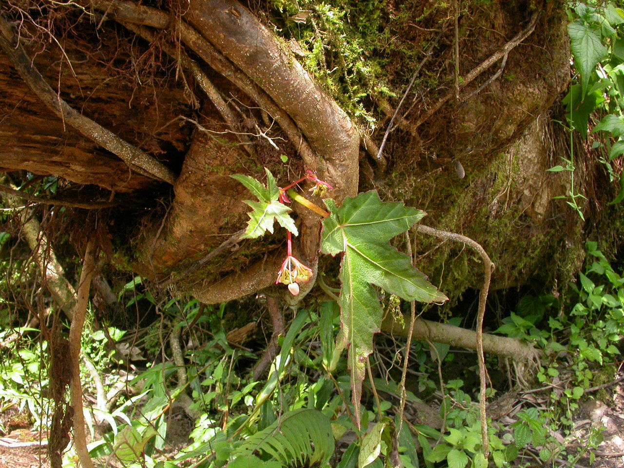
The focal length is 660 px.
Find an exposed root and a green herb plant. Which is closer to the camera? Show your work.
Exposed root: pixel (479, 314), depth ≈ 98.3 cm
Green herb plant: pixel (358, 261), depth ≈ 79.5 cm
Depths: 79.5 < 98.3
Answer: green herb plant
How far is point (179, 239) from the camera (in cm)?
95.7
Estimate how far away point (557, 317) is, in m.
1.455
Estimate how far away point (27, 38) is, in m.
0.720
